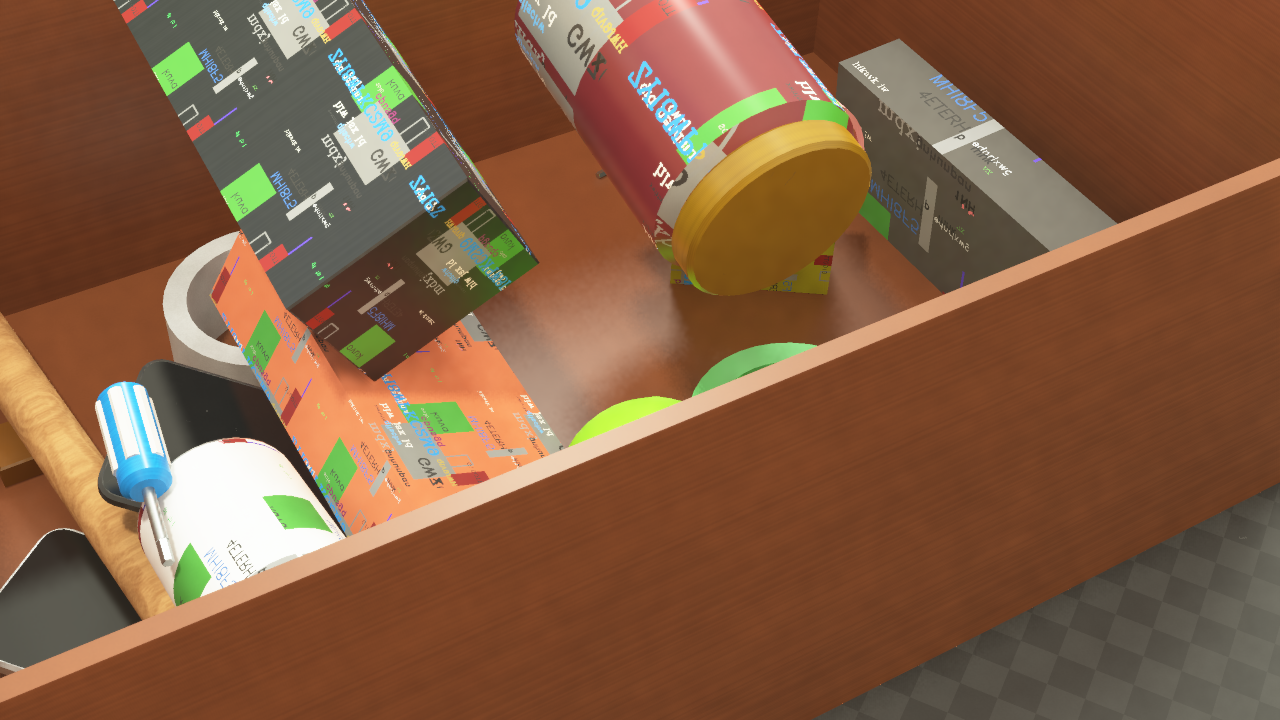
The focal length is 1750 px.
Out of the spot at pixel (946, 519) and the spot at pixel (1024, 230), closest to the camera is the spot at pixel (946, 519).
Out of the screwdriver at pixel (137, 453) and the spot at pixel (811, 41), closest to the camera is the screwdriver at pixel (137, 453).
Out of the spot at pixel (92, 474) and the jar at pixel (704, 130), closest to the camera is the jar at pixel (704, 130).
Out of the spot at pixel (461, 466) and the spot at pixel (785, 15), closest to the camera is the spot at pixel (461, 466).
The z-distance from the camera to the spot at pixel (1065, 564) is 760 millimetres.
